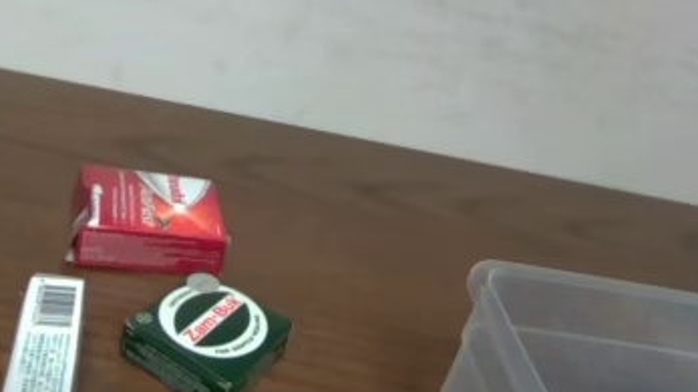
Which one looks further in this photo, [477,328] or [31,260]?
[31,260]

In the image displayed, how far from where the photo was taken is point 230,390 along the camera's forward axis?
29.7cm

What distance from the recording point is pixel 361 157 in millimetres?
606

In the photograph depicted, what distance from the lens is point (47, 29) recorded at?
1.779ft

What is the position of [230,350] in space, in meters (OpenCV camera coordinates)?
(-0.058, 0.075, 0.311)

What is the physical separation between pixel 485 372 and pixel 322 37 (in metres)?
0.384

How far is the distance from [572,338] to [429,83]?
1.148 ft

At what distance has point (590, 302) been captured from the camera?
0.315 meters

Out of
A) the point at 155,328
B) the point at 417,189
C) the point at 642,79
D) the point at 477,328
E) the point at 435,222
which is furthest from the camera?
the point at 642,79

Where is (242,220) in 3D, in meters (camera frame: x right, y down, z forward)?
(-0.077, 0.017, 0.462)

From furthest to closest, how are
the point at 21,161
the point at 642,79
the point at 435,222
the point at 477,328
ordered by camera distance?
the point at 642,79 > the point at 435,222 > the point at 21,161 > the point at 477,328

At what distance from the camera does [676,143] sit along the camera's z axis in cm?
69.9

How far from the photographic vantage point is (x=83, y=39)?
55.2 centimetres

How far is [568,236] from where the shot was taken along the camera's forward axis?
59.5cm

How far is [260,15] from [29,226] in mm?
281

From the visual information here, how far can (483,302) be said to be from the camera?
28.6 cm

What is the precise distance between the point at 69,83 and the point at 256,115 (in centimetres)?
17.1

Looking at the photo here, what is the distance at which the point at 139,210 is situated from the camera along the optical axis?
0.377m

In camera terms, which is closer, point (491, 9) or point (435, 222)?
point (435, 222)

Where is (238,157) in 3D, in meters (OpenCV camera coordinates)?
(-0.093, -0.031, 0.538)

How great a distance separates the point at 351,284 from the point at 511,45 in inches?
12.03

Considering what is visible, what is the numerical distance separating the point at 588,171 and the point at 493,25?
7.77 inches
